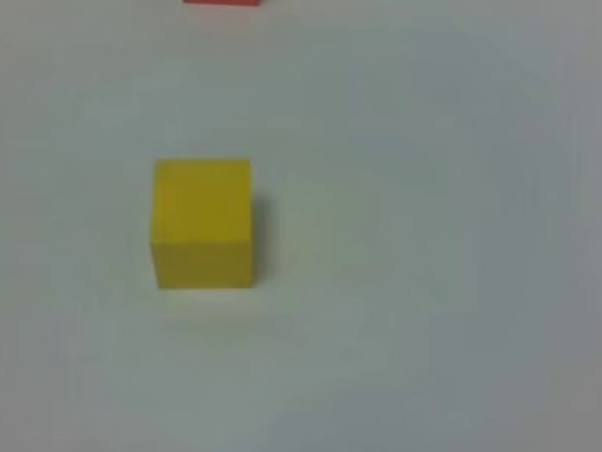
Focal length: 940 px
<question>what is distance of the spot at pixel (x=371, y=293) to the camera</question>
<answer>approx. 387 millimeters</answer>
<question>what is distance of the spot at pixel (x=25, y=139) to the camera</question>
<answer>approx. 423 millimeters</answer>
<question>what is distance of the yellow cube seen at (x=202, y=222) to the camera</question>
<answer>approx. 353 millimeters</answer>
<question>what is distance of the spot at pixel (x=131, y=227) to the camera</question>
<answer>approx. 399 millimeters</answer>
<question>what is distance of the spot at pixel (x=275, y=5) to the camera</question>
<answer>approx. 478 millimeters</answer>
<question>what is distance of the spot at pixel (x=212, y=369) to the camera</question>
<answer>approx. 365 millimeters</answer>
